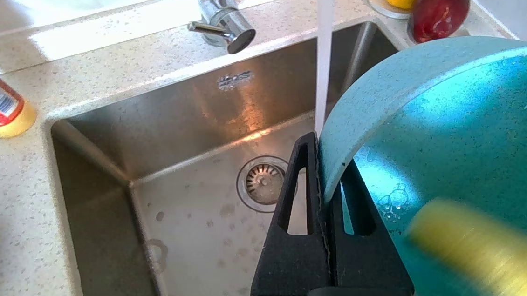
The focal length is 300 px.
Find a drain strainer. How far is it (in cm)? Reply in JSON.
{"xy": [259, 182], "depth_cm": 59.3}
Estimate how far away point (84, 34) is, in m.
0.417
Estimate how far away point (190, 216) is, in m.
0.548
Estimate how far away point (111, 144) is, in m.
0.445
